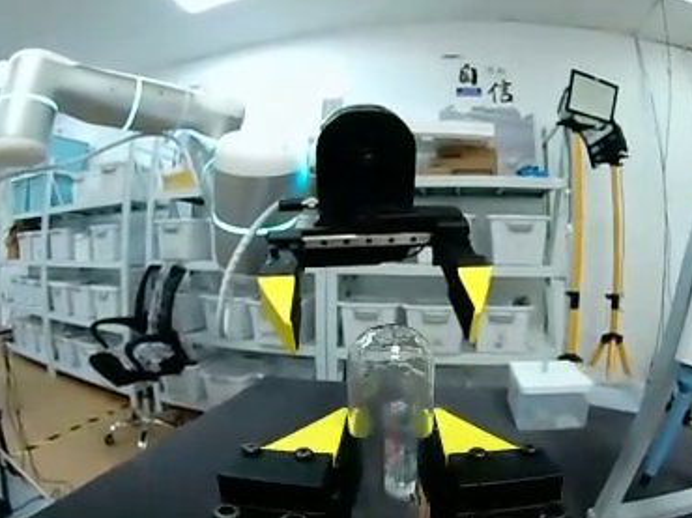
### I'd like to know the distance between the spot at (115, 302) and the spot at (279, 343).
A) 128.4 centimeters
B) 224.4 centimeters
A

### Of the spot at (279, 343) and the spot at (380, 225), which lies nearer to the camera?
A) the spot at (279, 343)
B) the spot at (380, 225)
B

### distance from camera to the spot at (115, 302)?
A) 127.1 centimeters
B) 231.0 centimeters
B

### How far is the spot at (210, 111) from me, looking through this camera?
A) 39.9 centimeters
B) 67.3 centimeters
B

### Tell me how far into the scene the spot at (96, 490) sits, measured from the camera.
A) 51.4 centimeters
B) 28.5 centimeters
B

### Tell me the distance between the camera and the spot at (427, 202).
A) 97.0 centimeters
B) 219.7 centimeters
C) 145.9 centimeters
B

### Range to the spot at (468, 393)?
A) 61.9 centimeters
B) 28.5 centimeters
A

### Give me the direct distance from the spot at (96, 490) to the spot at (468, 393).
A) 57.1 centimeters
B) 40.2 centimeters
A

